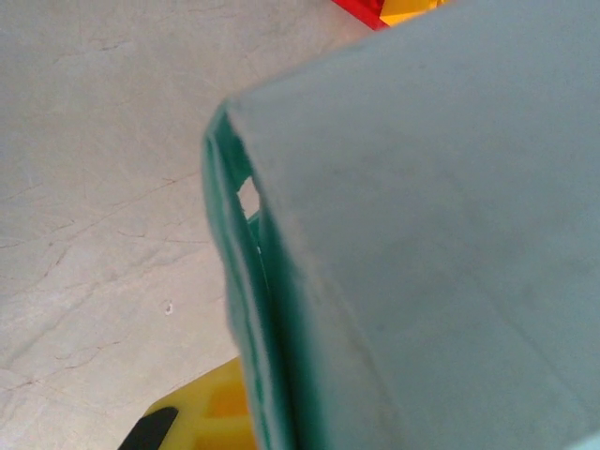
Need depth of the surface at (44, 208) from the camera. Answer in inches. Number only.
7.7
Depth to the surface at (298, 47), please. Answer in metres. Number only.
0.255
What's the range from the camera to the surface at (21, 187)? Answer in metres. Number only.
0.186
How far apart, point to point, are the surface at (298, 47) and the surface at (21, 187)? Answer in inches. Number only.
7.5
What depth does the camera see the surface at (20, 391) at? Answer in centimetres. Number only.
21.8
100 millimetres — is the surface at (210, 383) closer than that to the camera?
yep
